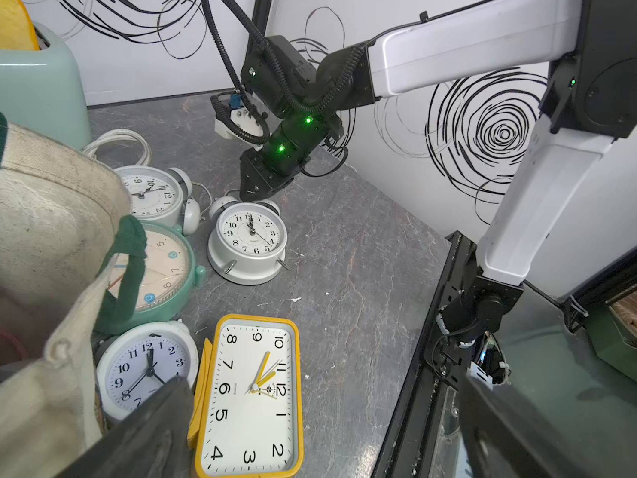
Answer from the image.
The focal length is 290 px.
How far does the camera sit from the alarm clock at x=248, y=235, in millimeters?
~422 millimeters
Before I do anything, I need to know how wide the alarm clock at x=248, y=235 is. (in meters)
~0.112 meters
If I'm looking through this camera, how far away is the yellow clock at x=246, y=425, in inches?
~11.1 inches
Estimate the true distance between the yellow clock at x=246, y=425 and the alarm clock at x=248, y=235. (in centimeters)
~22.2 centimeters
